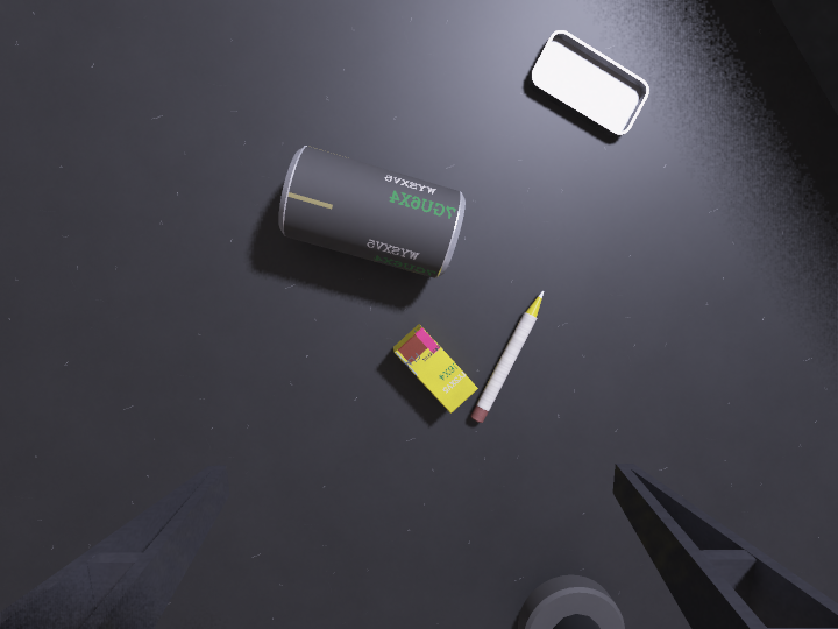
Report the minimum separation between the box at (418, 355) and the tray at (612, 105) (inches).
8 inches
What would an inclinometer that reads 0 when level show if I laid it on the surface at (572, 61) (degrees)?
0°
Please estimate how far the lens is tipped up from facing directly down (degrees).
7°
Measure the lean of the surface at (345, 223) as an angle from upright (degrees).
65°
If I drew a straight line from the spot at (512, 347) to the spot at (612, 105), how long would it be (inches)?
8 inches
